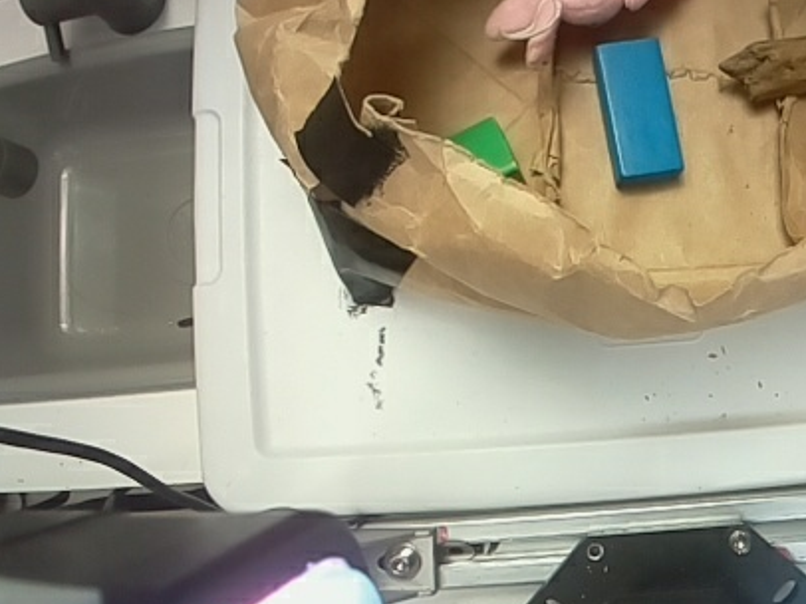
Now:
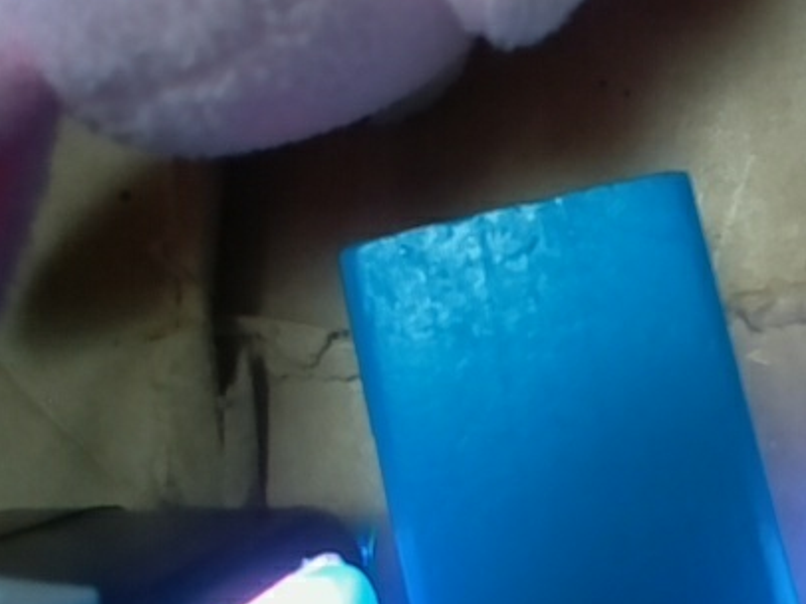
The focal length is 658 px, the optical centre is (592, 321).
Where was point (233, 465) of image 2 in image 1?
[555, 97]
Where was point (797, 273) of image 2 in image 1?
[679, 66]
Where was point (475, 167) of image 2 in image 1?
[611, 39]
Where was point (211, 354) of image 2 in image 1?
[551, 73]
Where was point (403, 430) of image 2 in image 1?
[607, 75]
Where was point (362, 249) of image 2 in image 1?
[600, 45]
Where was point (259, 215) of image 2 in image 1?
[560, 45]
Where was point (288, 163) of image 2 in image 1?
[567, 34]
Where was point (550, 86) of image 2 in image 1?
[628, 23]
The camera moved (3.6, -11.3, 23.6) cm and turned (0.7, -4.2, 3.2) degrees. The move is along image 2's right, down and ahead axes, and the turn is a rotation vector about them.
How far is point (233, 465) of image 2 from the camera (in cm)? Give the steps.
Same point in image 1: (555, 97)
Lens distortion: too large to triangulate
Depth ≈ 6.5 cm
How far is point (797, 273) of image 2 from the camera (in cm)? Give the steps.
Same point in image 1: (679, 66)
Lens distortion: small
Corrected for the turn = (679, 66) rotated by (-0.7, 4.2, -3.2) degrees = (714, 66)
Shift in y = 66 − 273 = -207 px
Pixels from centre = 66 − 321 = -255 px
Depth = (focal length × move down − pixels from centre × move ahead) / shift = (658 × (-11.3) − (-255) × 23.6) / (-207) = (-7435.4 − (-6018)) / (-207) = -1417.4 / (-207) = 6.8 cm
